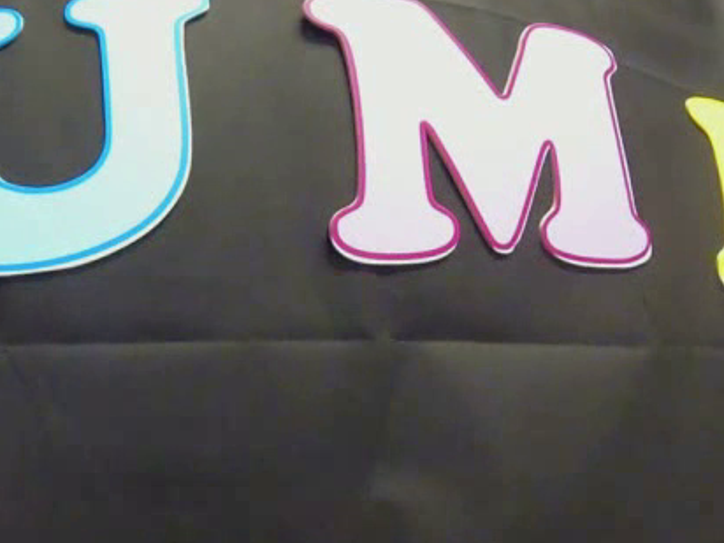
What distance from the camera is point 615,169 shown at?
0.56m

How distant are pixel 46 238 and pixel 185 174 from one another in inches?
5.14

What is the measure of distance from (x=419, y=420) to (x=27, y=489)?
13.93 inches

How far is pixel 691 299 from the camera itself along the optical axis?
1.891 ft

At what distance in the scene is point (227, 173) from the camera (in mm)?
469

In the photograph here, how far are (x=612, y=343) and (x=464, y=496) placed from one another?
0.23m

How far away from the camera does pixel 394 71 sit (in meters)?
0.52

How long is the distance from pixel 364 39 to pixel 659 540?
26.77 inches

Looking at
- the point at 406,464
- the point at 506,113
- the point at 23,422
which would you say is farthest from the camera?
the point at 506,113

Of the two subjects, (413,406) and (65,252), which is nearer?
(65,252)

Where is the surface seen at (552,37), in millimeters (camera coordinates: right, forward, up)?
(228, 571, 306)

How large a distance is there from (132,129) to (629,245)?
19.22 inches

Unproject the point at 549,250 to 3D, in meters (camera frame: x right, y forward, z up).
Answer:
(0.179, 0.532, 0.030)

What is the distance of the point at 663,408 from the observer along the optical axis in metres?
0.56

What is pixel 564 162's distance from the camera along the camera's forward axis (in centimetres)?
55.0

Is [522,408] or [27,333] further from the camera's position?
[522,408]

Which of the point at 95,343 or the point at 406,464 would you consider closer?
the point at 95,343

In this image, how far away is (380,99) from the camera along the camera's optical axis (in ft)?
1.67

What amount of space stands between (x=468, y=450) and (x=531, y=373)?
3.98 inches

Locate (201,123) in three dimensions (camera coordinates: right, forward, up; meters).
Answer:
(-0.127, 0.468, 0.149)

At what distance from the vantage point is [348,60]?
503 millimetres

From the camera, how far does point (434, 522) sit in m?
0.48

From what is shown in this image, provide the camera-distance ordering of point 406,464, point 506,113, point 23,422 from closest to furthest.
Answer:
point 23,422
point 406,464
point 506,113
